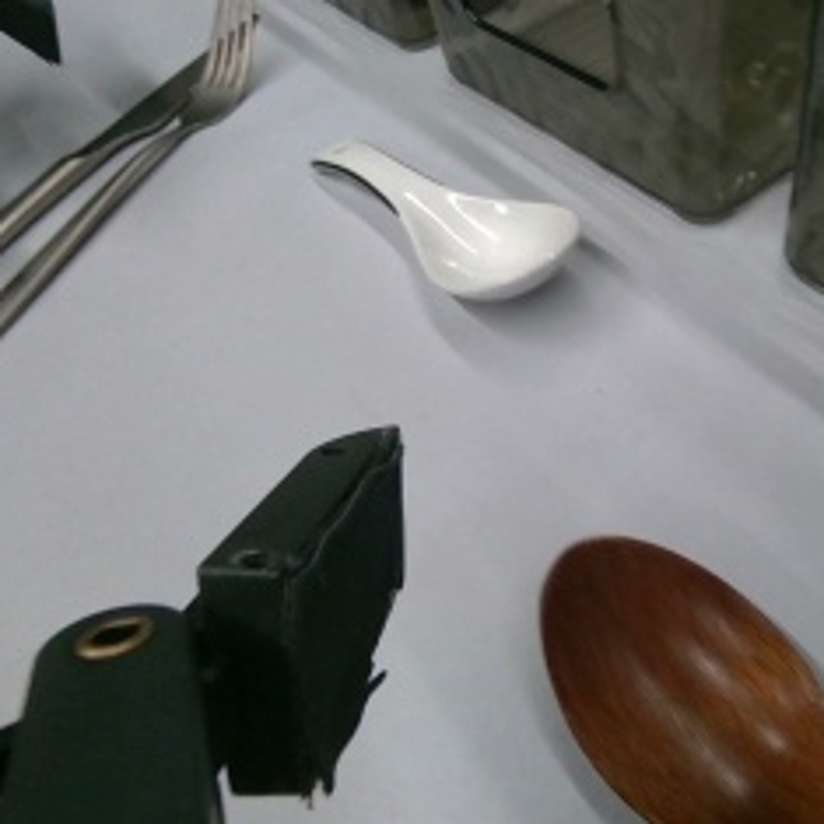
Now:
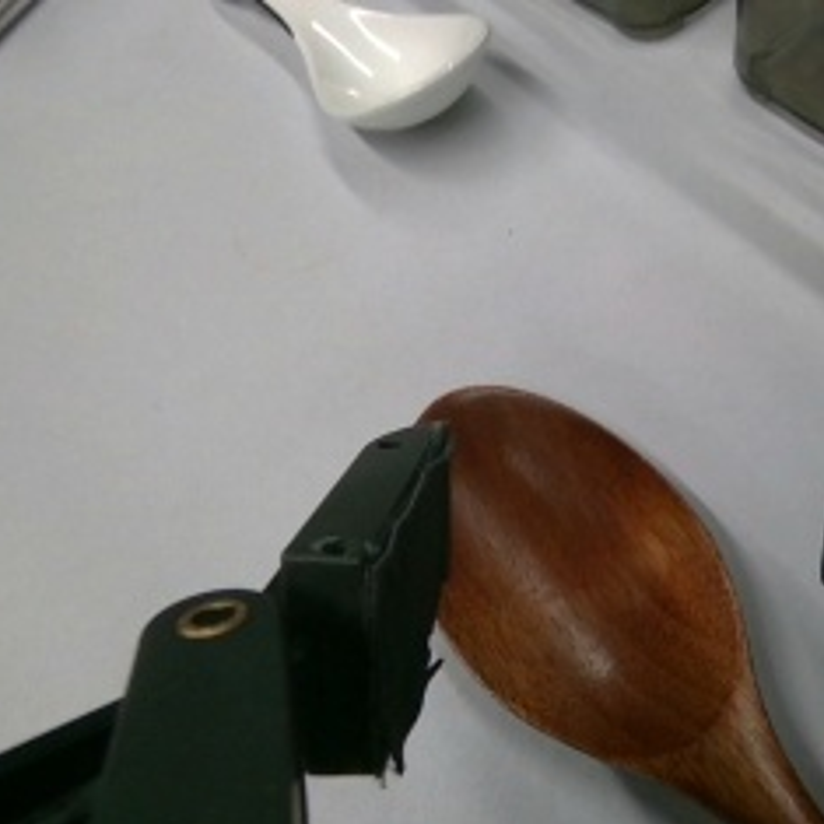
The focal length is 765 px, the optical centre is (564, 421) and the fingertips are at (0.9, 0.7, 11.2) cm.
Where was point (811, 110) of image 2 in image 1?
out of view
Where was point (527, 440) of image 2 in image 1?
[645, 582]
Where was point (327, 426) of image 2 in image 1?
[451, 562]
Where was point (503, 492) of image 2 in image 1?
[624, 627]
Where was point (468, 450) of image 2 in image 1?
[592, 590]
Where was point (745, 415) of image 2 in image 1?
[818, 558]
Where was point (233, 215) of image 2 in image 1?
[348, 369]
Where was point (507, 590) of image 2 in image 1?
[632, 713]
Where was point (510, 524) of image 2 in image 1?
[630, 653]
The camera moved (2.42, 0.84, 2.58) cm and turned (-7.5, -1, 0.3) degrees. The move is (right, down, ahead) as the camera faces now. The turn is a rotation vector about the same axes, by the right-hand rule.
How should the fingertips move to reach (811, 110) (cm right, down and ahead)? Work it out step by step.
Same point in image 1: out of view, so can't triangulate
Estimated depth ~ 15.9 cm
Right of the camera = (x - centre x) * depth / focal length = (811 - 564) * 15.9 / 765 = 5.1 cm
Down from the camera = (y - centre y) * depth / focal length = (110 - 421) * 15.9 / 765 = -6.5 cm
From the fingertips = (right, down, depth) - fingertips = (5.1, -6.5, 15.9) - (0.9, 0.7, 11.2) = (4.2, -7.2, 4.7) cm
Between the fingers? no
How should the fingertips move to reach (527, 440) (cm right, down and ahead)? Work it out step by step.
Same point in image 1: (645, 582)
Lens distortion: small
With the camera's turn undone = (645, 582) rotated by (7.5, 1, -0.3) degrees = (657, 479)
Shift in x = 657 - 527 = 130 px
Pixels from centre = 657 - 564 = 93 px
Depth = (focal length * move right - pixels from centre * move ahead) / shift = (765 * 2.42 - 93 * 2.58) / 130 = (1851.3 - 239.94) / 130 = 1611.36 / 130 = 12.4 cm
Right of the camera = (x - centre x) * depth / focal length = (527 - 564) * 12.4 / 765 = -0.6 cm
Down from the camera = (y - centre y) * depth / focal length = (440 - 421) * 12.4 / 765 = 0.3 cm
From the fingertips = (right, down, depth) - fingertips = (-0.6, 0.3, 12.4) - (0.9, 0.7, 11.2) = (-1.5, -0.4, 1.2) cm
Between the fingers? maybe
